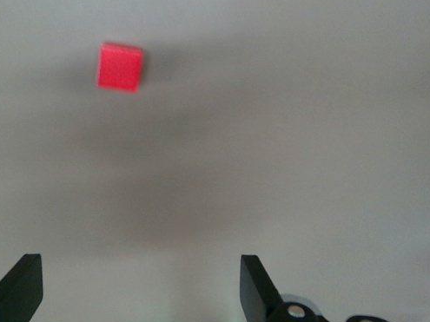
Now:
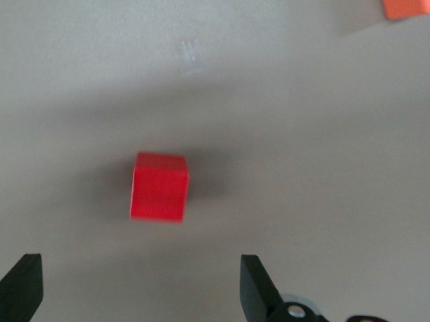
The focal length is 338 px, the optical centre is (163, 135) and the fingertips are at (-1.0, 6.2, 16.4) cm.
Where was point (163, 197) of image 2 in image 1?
[122, 72]
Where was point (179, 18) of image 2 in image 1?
out of view
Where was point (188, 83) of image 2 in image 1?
out of view
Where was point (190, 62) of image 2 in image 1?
out of view
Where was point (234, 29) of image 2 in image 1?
out of view
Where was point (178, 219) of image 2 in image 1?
[133, 88]
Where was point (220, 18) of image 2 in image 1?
out of view
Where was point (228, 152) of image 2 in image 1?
[176, 44]
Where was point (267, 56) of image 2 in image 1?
out of view
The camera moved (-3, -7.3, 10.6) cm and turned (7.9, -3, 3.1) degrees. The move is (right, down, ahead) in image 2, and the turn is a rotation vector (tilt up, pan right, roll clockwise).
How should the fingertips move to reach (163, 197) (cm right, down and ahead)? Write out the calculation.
In image 1: (122, 72)
Lens distortion: small
Without the rotation = (122, 72) rotated by (-7.9, 3, -3.1) degrees = (138, 121)
Parallax in y = 121 - 197 = -76 px
Pixels from centre = 121 - 135 = -14 px
Depth = (focal length * move down - pixels from centre * move ahead) / parallax = (338 * (-7.3) - (-14) * 10.6) / (-76) = (-2467.4 - (-148.4)) / (-76) = -2319 / (-76) = 30.5 cm
Right of the camera = (x - centre x) * depth / focal length = (163 - 163) * 30.5 / 338 = 0.0 cm
Down from the camera = (y - centre y) * depth / focal length = (197 - 135) * 30.5 / 338 = 5.6 cm
Offset = (right, down, depth) - fingertips = (0.0, 5.6, 30.5) - (-1.0, 6.2, 16.4) = (1.0, -0.6, 14.1) cm
Between the fingers? no
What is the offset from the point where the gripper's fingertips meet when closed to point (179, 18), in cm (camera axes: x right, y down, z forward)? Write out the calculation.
In image 1: out of view, so can't triangulate
Depth by eye ~ 30.9 cm
Right of the camera = (x - centre x) * depth / focal length = (179 - 163) * 30.9 / 338 = 1.5 cm
Down from the camera = (y - centre y) * depth / focal length = (18 - 135) * 30.9 / 338 = -10.7 cm
Offset = (right, down, depth) - fingertips = (1.5, -10.7, 30.9) - (-1.0, 6.2, 16.4) = (2.5, -16.9, 14.5) cm
Between the fingers? no
